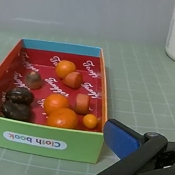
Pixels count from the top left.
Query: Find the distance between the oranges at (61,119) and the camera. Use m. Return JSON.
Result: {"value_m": 0.288}
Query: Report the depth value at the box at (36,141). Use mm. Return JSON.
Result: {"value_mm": 257}
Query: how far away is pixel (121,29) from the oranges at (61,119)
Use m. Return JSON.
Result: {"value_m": 0.428}
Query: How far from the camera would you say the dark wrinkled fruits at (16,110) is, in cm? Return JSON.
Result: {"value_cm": 29.4}
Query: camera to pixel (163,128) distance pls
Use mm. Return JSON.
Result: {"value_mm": 354}
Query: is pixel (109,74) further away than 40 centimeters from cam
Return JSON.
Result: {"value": true}
